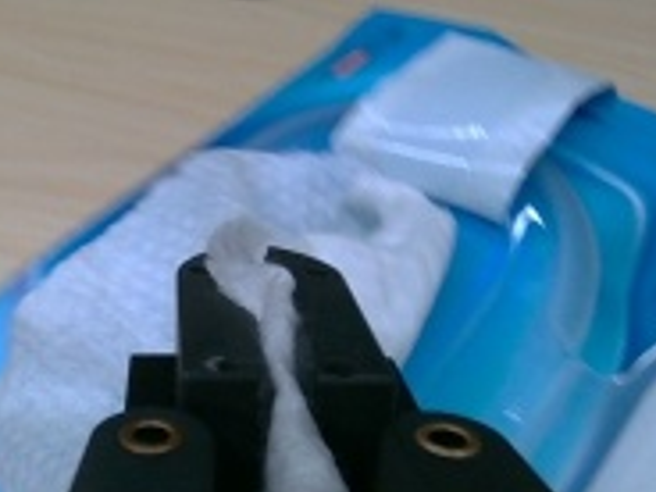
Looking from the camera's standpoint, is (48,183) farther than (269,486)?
Yes

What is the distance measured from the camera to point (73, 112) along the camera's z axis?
292 millimetres

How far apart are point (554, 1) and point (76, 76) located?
0.207 m

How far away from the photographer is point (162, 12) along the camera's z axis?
34.6 cm

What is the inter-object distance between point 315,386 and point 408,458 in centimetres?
1.3

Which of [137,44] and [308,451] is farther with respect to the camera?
[137,44]

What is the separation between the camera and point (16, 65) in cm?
31.3

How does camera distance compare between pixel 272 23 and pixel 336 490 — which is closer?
pixel 336 490

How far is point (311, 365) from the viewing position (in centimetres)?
8.1

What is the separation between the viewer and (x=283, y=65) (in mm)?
317

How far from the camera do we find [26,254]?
0.783 feet

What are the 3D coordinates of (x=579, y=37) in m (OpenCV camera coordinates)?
(0.098, -0.084, 0.337)

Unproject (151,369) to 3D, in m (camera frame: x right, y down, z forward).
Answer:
(-0.020, 0.014, 0.086)

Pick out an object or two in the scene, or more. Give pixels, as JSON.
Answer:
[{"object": "pack", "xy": [597, 237]}]

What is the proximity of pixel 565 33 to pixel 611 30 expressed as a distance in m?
0.018

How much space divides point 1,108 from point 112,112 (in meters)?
0.046

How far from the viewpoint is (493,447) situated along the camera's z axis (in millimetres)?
71

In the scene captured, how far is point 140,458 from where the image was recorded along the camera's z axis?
0.064 m
